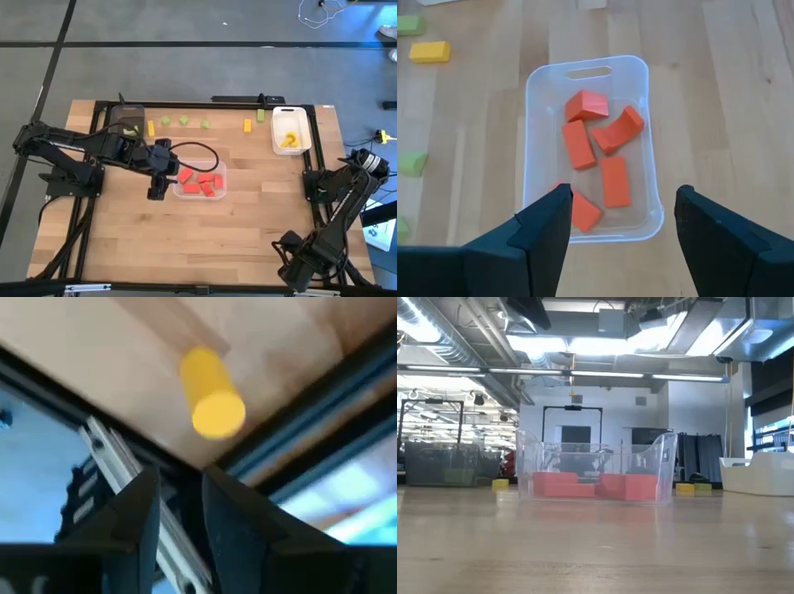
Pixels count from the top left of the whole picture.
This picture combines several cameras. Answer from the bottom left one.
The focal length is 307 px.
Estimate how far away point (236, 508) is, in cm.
7.6
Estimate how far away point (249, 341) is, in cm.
20.6
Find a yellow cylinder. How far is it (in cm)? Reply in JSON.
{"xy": [210, 394], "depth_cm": 16.1}
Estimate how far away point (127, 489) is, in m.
0.080
